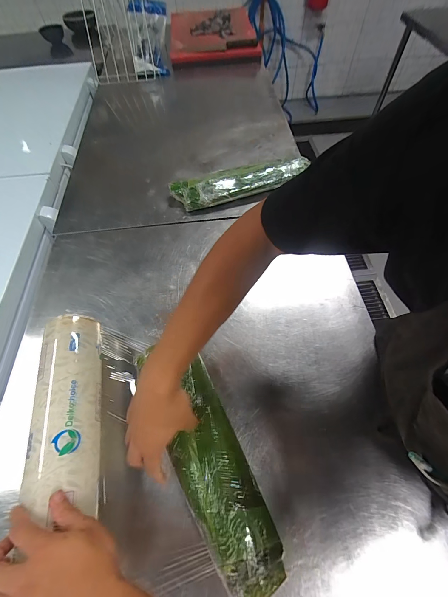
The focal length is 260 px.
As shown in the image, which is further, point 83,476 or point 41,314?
point 41,314

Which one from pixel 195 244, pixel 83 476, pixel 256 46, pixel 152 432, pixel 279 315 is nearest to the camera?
pixel 152 432

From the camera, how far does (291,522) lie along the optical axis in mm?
370

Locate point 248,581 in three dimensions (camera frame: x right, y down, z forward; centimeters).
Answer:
(2.8, 31.8, 29.6)

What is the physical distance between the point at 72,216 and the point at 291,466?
2.517 feet

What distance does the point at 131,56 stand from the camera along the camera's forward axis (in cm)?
123.8

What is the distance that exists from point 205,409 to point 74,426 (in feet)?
0.608

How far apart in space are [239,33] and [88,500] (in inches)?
70.44

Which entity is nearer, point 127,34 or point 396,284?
point 396,284

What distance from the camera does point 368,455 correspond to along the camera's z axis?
408 millimetres

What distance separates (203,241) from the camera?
650 mm

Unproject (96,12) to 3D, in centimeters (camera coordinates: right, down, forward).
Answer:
(-58.2, -131.1, 120.5)

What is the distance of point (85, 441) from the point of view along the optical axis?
374 mm

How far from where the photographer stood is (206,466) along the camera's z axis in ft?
1.187

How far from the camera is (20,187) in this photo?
822 millimetres

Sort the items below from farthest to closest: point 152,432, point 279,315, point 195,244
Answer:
point 195,244, point 279,315, point 152,432

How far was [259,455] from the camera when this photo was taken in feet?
1.358

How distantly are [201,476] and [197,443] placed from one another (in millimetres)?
40

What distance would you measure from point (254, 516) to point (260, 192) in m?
0.674

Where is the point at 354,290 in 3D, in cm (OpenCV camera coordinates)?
(27.4, -1.7, 55.4)

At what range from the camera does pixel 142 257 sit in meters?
0.631

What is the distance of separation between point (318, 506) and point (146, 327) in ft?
1.339
